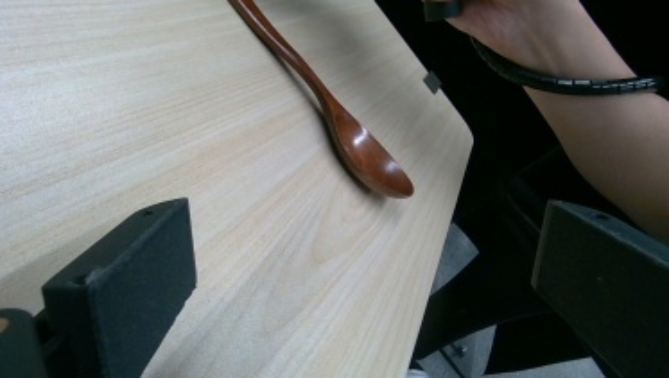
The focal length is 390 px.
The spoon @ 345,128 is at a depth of 0.227 meters.
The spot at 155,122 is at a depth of 0.149 meters.
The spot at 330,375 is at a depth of 0.149 meters.
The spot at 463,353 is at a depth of 1.334 meters.
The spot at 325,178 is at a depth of 0.209 meters.
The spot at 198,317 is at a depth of 0.124 meters.
